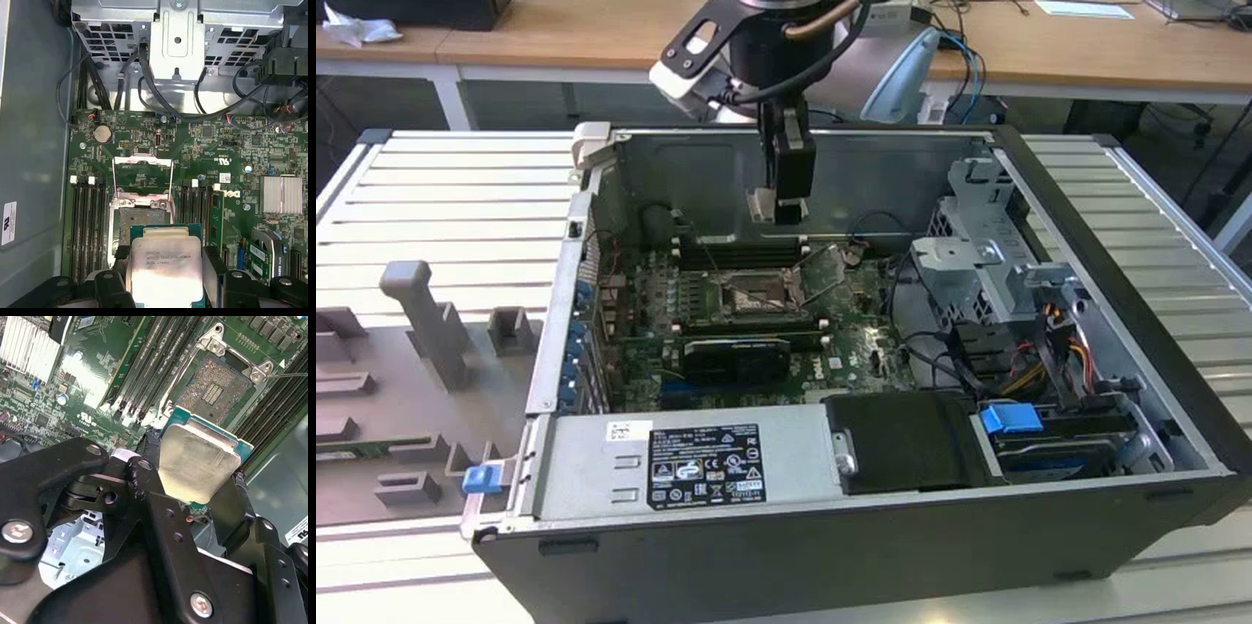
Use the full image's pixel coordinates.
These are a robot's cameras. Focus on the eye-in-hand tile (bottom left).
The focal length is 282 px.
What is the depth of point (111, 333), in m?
0.239
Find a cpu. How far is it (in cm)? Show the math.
Location: (195, 467)
Endpoints: (159, 442), (227, 479)
Size in pixels = √((227 − 159)² + (479 − 442)²) = 77 px
Actual size ≈ 4.1 cm
Depth = focal length × actual size ÷ size in pixels = 282 × 4.1 ÷ 77 = 15.0 cm
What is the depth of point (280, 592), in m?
0.079
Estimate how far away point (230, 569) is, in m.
0.089
